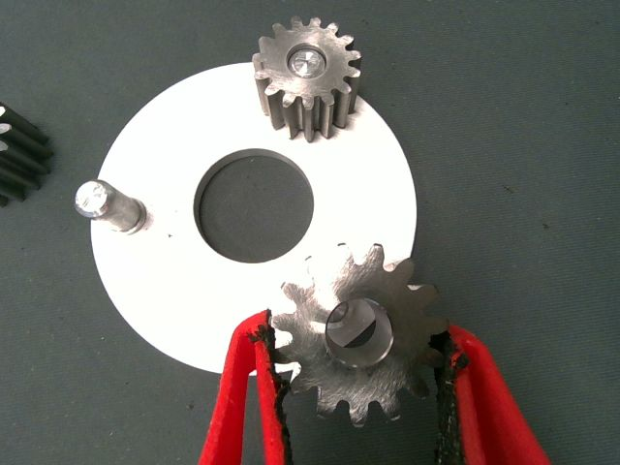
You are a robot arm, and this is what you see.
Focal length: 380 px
1. Need the closer of pixel column 286, row 108 and the planetary gear located at column 360, row 348 to the camera.
The planetary gear located at column 360, row 348
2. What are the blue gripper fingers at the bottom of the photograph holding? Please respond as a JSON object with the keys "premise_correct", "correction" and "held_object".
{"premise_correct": false, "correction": "The gripper fingers are red with black edges, not blue.", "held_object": "metal gear"}
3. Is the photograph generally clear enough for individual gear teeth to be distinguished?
Yes, the teeth are clearly distinguishable.
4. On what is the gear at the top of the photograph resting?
The gear at the top is resting on a round, pale plate with a hole in its centre.
